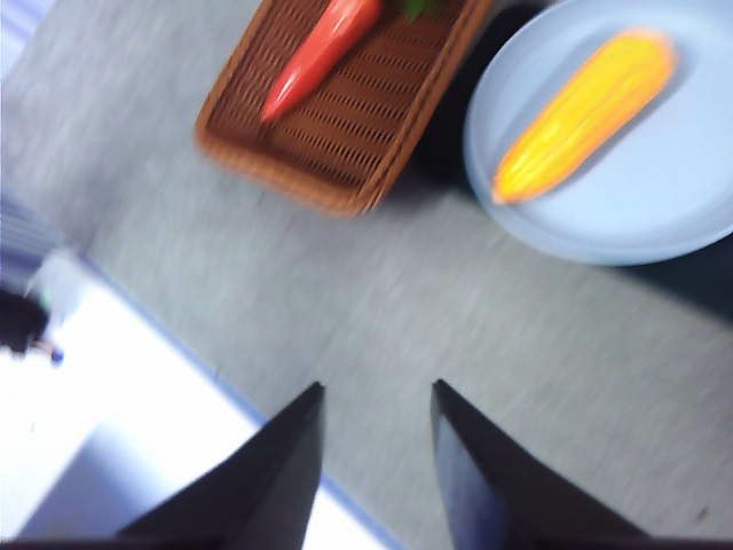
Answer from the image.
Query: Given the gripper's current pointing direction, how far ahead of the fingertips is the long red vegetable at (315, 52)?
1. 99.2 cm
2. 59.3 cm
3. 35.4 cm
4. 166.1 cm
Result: 3. 35.4 cm
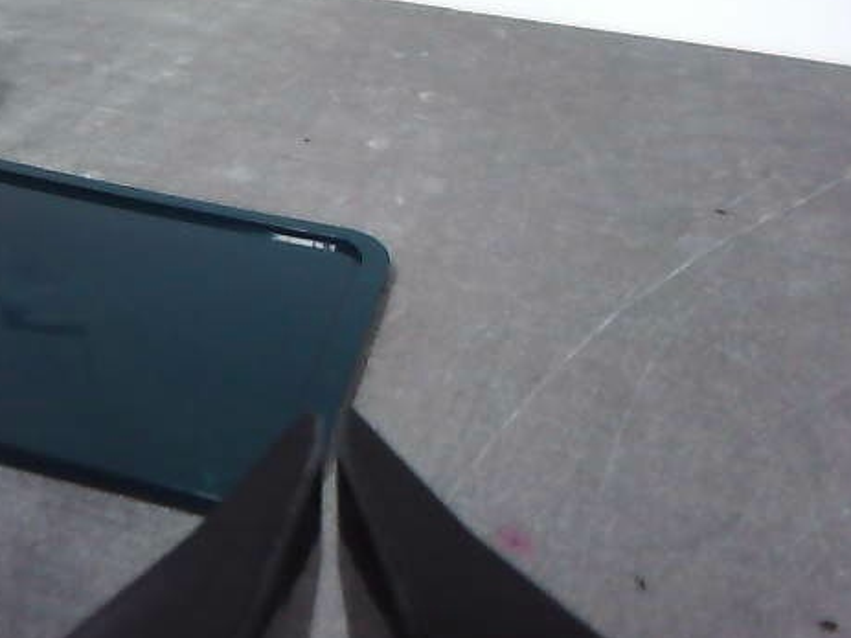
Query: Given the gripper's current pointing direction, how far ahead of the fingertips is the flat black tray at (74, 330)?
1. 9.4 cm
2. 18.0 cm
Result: 2. 18.0 cm
